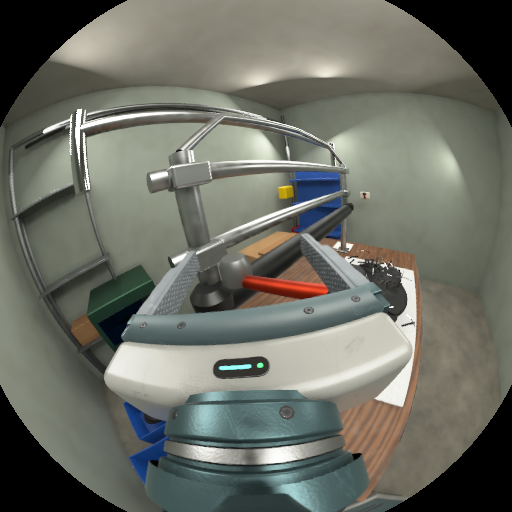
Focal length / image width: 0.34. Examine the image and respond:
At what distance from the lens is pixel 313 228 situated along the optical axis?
0.75 meters

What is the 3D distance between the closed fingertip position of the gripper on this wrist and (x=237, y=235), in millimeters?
244

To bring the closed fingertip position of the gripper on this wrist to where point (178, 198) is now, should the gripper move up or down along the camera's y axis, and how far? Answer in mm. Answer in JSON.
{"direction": "up", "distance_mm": 114}

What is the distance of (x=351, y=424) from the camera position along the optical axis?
29.2 cm

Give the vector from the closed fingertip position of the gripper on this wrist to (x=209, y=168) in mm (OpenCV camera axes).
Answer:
(-87, -175, 109)

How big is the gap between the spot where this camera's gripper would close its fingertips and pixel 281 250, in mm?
383

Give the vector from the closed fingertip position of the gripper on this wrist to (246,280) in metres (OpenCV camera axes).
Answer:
(-0.008, 0.048, 0.090)

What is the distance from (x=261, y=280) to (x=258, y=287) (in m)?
0.01

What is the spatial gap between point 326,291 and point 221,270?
18.3 cm

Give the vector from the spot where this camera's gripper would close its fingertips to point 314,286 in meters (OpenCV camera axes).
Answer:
(0.083, 0.044, -0.001)

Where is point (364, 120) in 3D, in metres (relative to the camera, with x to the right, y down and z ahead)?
(1.437, -1.795, 1.461)

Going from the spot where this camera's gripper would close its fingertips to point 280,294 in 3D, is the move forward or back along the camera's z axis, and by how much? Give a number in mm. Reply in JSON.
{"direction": "forward", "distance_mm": 38}

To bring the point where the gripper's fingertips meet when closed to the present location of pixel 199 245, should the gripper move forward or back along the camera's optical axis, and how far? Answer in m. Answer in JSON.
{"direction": "forward", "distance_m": 0.154}

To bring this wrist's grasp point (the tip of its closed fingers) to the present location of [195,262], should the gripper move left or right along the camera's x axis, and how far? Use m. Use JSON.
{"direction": "left", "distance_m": 0.064}

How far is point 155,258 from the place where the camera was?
54.74 inches

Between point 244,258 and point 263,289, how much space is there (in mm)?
70

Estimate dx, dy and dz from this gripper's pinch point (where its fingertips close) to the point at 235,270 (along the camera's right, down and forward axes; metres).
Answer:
(-0.026, 0.030, 0.085)

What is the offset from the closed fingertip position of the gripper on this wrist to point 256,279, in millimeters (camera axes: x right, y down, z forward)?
(10, 44, 75)

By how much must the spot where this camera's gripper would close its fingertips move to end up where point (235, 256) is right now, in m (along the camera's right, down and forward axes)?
(-0.029, 0.007, 0.107)

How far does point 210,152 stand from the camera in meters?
1.56
